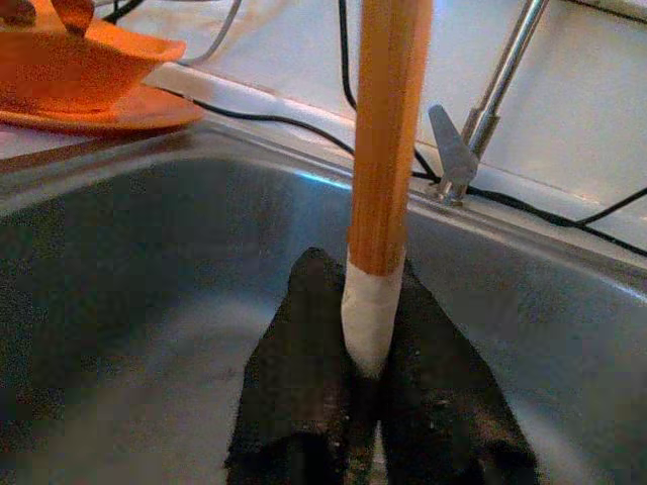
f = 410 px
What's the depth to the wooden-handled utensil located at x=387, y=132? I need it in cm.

5.4 cm

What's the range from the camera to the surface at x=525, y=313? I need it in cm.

36.4 cm

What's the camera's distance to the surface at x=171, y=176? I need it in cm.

30.4 cm

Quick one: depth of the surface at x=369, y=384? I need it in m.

0.065 m

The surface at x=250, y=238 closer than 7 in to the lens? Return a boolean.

False

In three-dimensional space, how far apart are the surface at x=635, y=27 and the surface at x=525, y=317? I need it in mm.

276 mm

